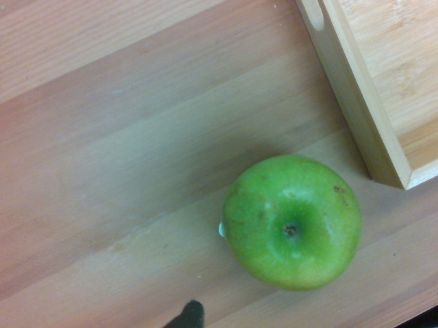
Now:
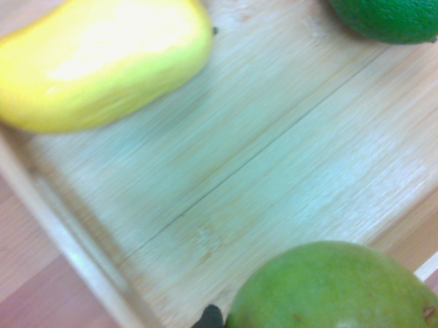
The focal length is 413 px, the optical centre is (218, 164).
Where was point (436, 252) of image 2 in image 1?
out of view
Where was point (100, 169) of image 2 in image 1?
out of view
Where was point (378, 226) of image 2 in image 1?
out of view
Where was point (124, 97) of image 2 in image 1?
out of view
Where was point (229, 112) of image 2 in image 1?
out of view
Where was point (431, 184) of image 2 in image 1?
out of view
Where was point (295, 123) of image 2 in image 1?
out of view
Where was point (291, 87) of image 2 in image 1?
out of view
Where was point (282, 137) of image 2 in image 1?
out of view
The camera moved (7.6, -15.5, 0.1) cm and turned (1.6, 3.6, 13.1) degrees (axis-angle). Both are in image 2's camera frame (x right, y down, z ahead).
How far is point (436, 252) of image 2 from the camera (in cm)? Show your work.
Same point in image 1: out of view, so can't triangulate
Depth ≈ 25.0 cm
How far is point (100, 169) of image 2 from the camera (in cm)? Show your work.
Same point in image 1: out of view, so can't triangulate
Depth ≈ 24.9 cm
